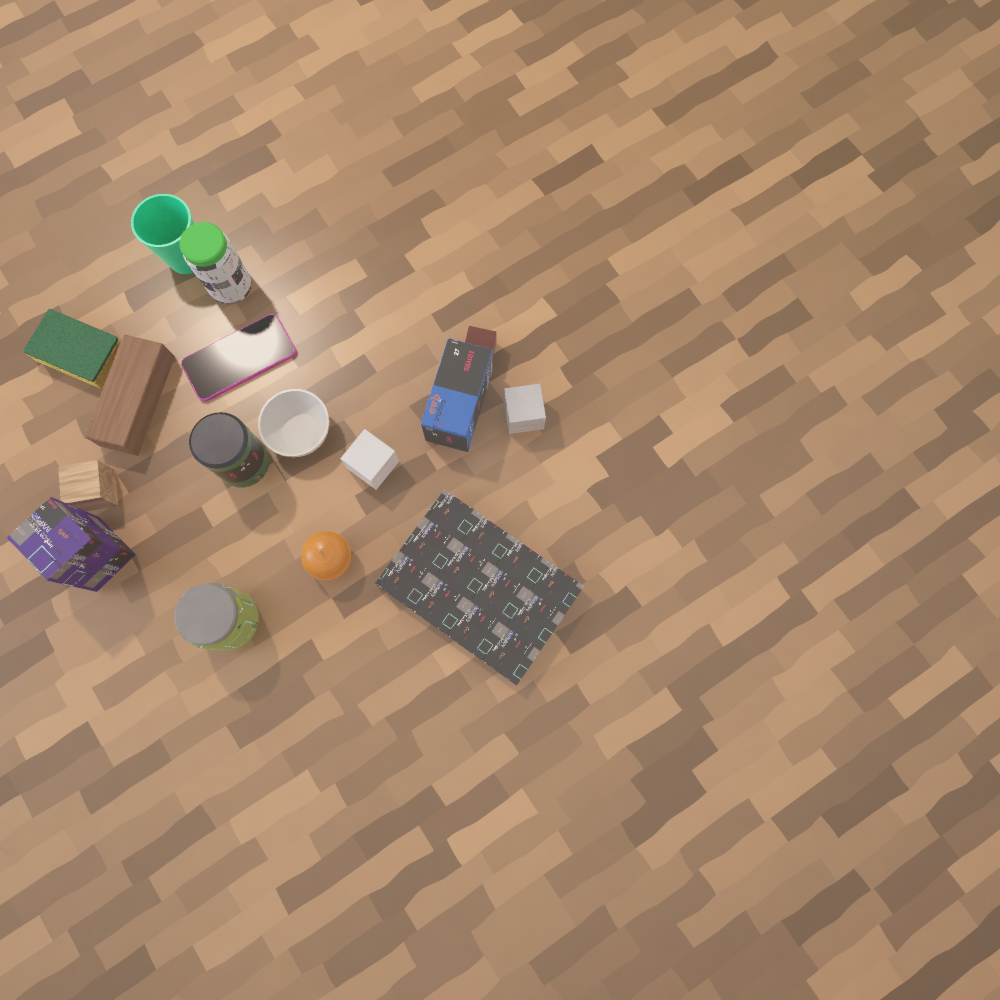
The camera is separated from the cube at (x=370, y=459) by 1.067 meters.
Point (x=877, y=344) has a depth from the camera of 1.166 meters.
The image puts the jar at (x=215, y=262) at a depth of 1.063 meters.
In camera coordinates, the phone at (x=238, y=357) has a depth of 1.144 meters.
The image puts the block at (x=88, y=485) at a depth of 1.056 meters.
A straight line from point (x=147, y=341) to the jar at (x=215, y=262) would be 0.152 meters long.
